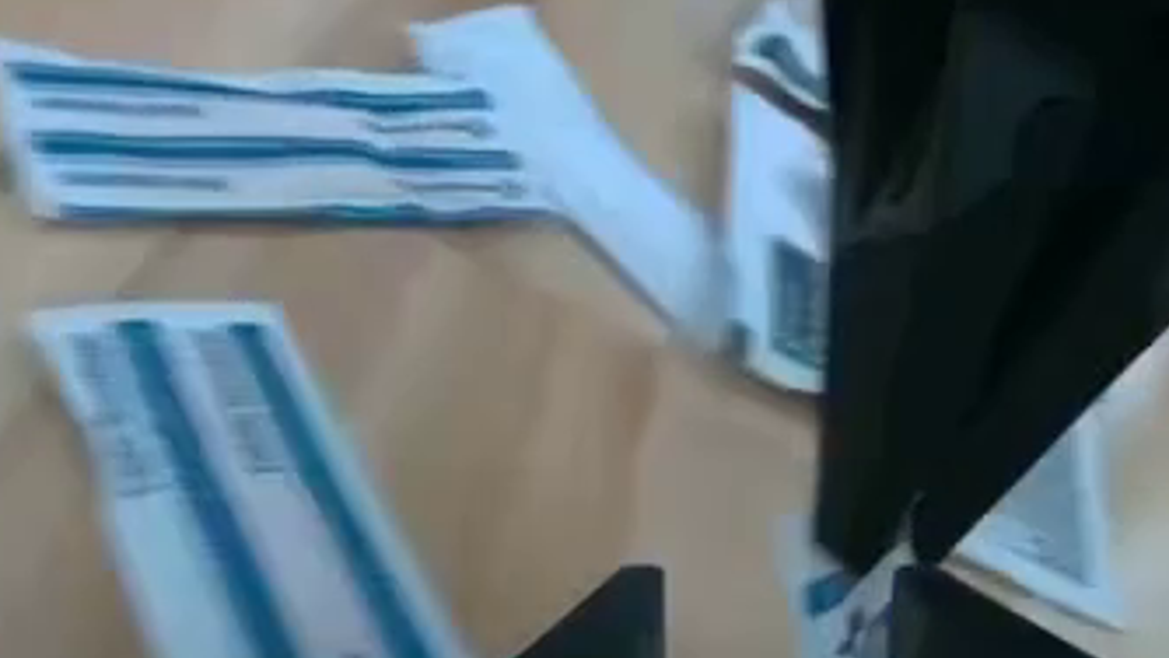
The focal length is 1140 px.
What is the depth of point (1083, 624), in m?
0.21
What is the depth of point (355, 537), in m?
0.15
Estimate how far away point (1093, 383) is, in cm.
13.2
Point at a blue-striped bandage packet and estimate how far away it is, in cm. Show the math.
Pixel: (141, 141)
Opposite edges: (2, 127), (525, 170)
Size in the image = sqrt((525 - 2)^2 + (170 - 127)^2) = 525 px
Actual size: about 8.7 cm
Depth = focal length * actual size / size in the image = 1140 * 8.7 / 525 = 18.9 cm
